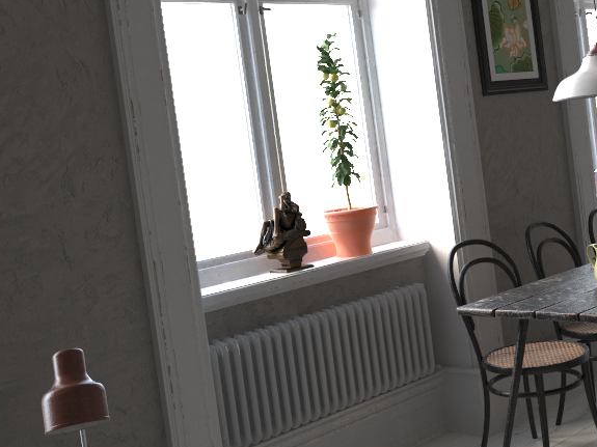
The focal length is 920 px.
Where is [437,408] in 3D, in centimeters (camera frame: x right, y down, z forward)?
(65, 86, 430)

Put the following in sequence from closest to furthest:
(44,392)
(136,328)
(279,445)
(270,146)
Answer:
(44,392) → (136,328) → (279,445) → (270,146)

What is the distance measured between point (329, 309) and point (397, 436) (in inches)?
29.1

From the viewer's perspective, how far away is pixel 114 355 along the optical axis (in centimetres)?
307

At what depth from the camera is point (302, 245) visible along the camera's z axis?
3831 millimetres

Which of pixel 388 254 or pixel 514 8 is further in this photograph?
pixel 514 8

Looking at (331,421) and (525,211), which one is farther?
(525,211)

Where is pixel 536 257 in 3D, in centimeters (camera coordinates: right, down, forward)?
(118, 17, 449)

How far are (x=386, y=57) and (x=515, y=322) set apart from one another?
1409 millimetres

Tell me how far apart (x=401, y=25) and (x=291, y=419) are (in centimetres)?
182

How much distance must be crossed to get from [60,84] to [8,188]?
368 millimetres

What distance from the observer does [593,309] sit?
306 cm

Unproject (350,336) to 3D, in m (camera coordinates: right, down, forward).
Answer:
(0.22, 0.48, 3.89)

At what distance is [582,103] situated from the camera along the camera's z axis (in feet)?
15.5

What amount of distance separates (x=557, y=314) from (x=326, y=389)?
1074mm

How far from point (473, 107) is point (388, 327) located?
1.08 m

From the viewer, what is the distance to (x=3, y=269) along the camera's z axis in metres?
2.85

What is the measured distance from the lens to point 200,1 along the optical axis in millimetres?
3771

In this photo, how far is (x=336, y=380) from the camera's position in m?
3.85

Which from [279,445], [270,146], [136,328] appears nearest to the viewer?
[136,328]

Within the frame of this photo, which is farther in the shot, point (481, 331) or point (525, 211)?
point (525, 211)

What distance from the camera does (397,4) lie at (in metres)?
4.16

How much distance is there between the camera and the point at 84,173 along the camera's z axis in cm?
301
